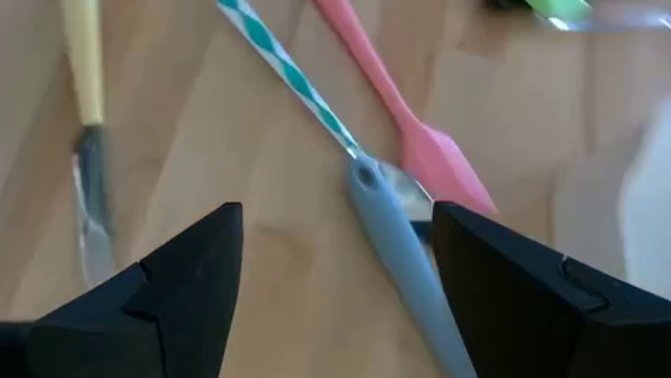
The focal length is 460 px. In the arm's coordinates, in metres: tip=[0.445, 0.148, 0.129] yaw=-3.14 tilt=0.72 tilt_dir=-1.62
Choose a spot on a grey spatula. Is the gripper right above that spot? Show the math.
Grey spatula: pixel (409, 270)
Where the gripper would land: (312, 275)
Error right in the image ~ 0.048 m
Error up in the image ~ 0.003 m
Image right, in the arm's axes = (cos(yaw), sin(yaw)) = (cos(-3.14), sin(-3.14)) = (-1.000, -0.002)
Image up, in the arm's axes = (-sin(yaw), cos(yaw)) = (0.002, -1.000)
Move = error right * image right + error up * image up = 0.048 * (-1.000, -0.002) + 0.003 * (0.002, -1.000) = (-0.048, -0.003) m
Target = tip + move = (0.445, 0.148) + (-0.048, -0.003) = (0.397, 0.145) m
Length of the move = sqrt((-0.048)**2 + (-0.003)**2) = 0.048 m
Lined up (within 0.02 m)? 0.048 >= 0.02, so no
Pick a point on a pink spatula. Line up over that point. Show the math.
Pink spatula: pixel (380, 87)
Where the gripper would land: (312, 275)
Error right in the image ~ 0.039 m
Error up in the image ~ 0.106 m
Image right, in the arm's axes = (cos(yaw), sin(yaw)) = (cos(-3.14), sin(-3.14)) = (-1.000, -0.002)
Image up, in the arm's axes = (-sin(yaw), cos(yaw)) = (0.002, -1.000)
Move = error right * image right + error up * image up = 0.039 * (-1.000, -0.002) + 0.106 * (0.002, -1.000) = (-0.039, -0.106) m
Target = tip + move = (0.445, 0.148) + (-0.039, -0.106) = (0.406, 0.042) m
Length of the move = sqrt((-0.039)**2 + (-0.106)**2) = 0.113 m
Lined up before moving (within 0.02 m)? 0.113 >= 0.02, so no
